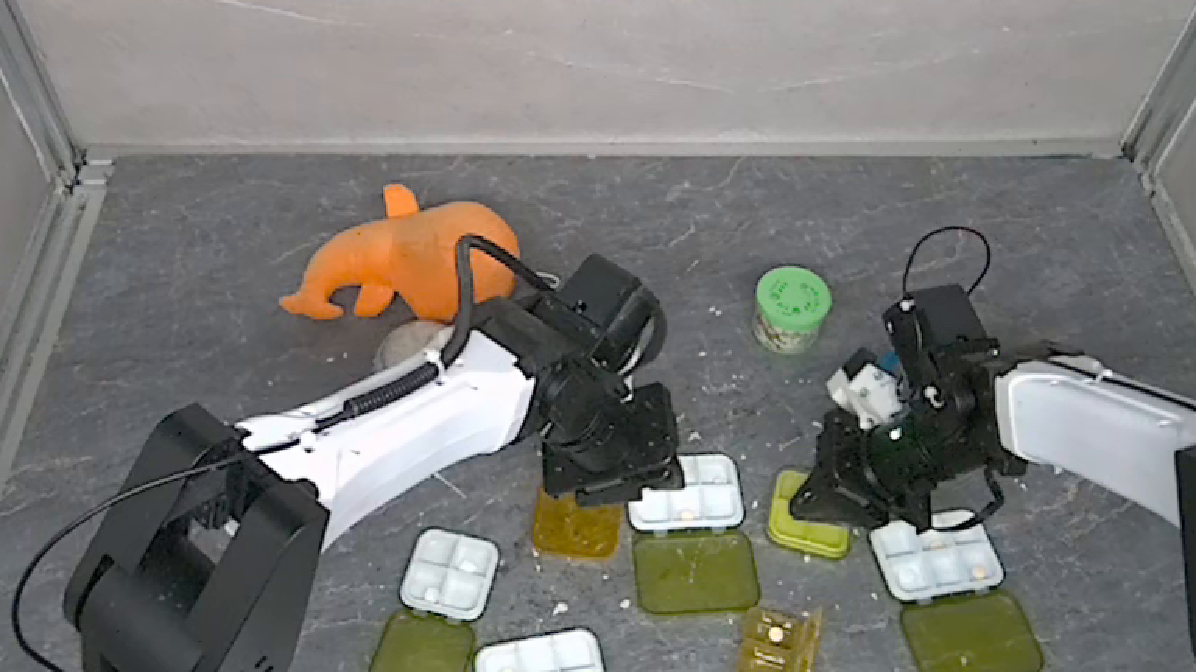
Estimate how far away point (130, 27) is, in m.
1.14
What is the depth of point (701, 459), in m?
0.98
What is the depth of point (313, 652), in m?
0.88
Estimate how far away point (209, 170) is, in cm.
122.3
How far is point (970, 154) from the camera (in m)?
1.24
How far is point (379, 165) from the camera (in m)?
1.23
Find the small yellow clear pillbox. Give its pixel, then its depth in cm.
(779, 643), 88.4 cm
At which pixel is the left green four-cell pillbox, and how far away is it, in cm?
(444, 584), 91.1 cm
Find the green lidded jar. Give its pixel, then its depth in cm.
(790, 305), 104.3 cm
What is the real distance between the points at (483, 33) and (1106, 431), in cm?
72.6
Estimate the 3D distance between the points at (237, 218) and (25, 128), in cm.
25.5
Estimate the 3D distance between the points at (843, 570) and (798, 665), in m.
0.10
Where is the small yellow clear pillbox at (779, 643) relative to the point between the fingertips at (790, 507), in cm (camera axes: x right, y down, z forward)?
-2.0, 9.3, -5.4
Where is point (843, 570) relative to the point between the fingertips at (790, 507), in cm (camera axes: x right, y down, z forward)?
4.2, 5.0, -0.5
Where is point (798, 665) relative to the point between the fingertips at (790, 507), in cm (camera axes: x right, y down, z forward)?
-0.7, 10.7, -6.2
